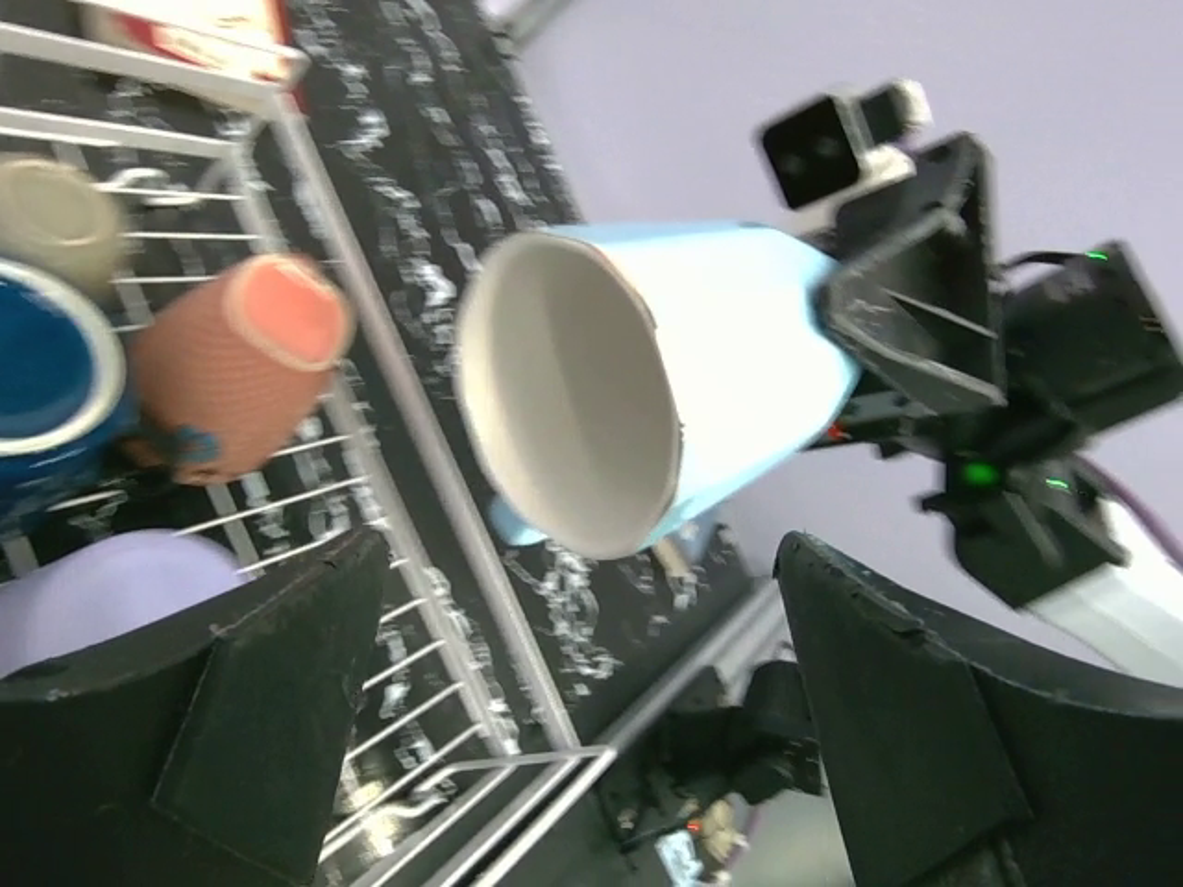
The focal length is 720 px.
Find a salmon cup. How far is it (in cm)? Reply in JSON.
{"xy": [243, 361], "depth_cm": 28.4}
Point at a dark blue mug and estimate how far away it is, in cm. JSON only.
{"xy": [47, 379], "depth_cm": 23.9}
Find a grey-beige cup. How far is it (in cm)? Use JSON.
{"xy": [54, 211], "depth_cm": 29.0}
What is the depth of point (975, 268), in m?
0.239
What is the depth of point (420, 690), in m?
0.448
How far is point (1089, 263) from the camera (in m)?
0.285
